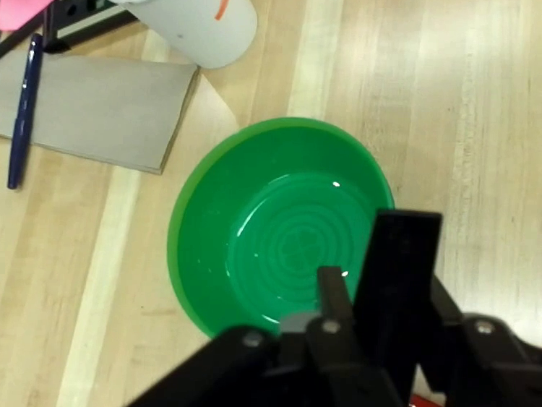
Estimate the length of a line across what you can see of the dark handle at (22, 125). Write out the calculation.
Actual size ≈ 13.6 cm
Endpoints: (14, 188), (36, 33)
Size in the image = sqrt((36 - 14)^2 + (188 - 33)^2) = 157 px
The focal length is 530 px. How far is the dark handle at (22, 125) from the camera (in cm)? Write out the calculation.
Distance = focal length * actual size / size in the image = 530 * 13.6 / 157 = 45.9 cm
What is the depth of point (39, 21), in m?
0.46
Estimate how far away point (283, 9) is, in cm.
36.8
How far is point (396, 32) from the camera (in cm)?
32.6
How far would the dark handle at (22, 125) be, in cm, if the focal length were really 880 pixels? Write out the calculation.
Distance = focal length * actual size / size in the image = 880 * 13.6 / 157 = 76.2 cm
